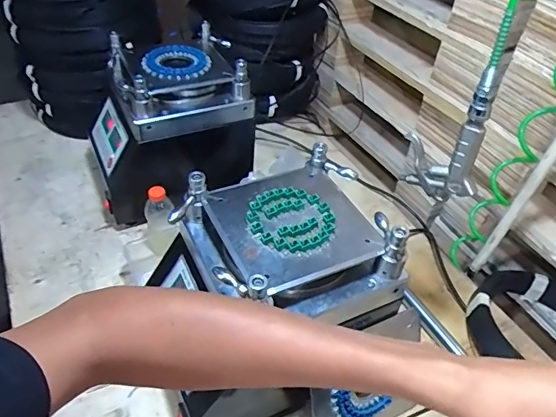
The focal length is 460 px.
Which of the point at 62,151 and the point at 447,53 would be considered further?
the point at 62,151

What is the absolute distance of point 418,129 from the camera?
107.1cm

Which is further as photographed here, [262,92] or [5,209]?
[262,92]

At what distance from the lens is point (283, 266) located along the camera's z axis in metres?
0.494

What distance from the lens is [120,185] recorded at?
0.863m

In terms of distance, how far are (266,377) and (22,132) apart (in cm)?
101.9

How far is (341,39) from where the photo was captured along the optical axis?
47.35 inches

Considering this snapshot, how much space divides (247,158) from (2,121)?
0.609m

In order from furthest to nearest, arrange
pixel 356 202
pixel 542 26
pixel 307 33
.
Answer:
pixel 307 33, pixel 356 202, pixel 542 26

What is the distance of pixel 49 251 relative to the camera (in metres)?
0.858

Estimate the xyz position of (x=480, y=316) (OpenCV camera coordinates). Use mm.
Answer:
(335, 178, 761)

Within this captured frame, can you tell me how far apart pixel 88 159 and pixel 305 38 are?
600mm

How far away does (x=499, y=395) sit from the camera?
28.3cm

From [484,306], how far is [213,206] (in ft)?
1.610

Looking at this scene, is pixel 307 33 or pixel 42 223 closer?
pixel 42 223

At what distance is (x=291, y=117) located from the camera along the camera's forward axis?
4.099ft

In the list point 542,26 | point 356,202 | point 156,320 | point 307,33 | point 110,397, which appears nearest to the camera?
point 156,320

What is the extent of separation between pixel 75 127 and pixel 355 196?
26.33 inches

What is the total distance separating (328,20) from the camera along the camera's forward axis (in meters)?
1.166

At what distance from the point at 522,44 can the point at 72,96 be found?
0.908 meters

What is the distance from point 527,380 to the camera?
11.28 inches

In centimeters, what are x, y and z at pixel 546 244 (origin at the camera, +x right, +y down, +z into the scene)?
(47.9, 6.4, 82.1)

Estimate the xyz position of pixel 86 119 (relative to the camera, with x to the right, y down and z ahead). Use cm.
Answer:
(-43.5, -20.1, 104.5)
